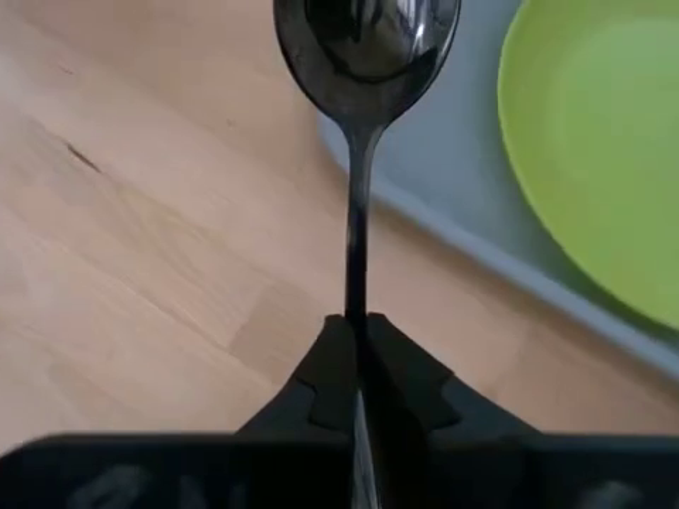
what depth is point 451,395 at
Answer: 0.067 m
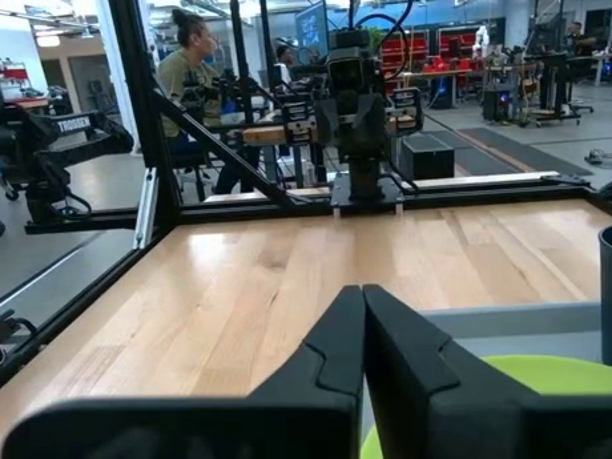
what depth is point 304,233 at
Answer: 0.696 m
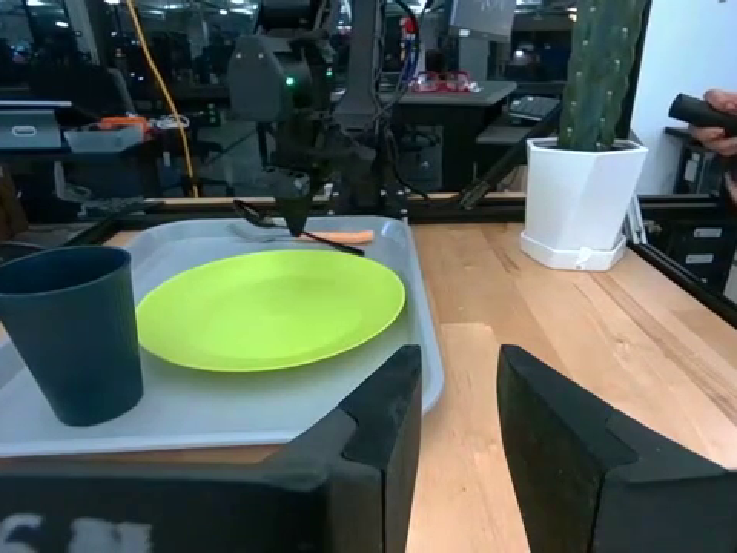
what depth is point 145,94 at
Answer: 3.052 m
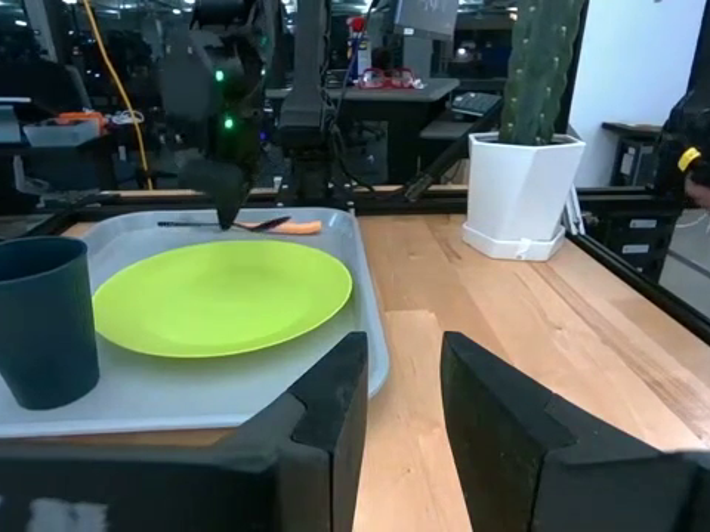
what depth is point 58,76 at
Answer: 2.399 m
